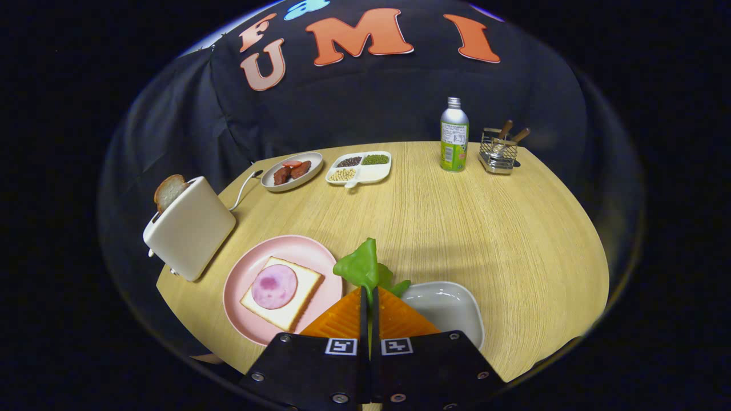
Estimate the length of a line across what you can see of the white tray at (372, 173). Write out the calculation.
True span ~ 17.1 cm
Edges: (325, 175), (392, 161)
Span in pixels = sqrt((392 - 325)**2 + (175 - 161)**2) = 68 px
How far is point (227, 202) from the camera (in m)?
0.504
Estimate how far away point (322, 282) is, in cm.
22.8
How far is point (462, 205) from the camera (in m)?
0.310
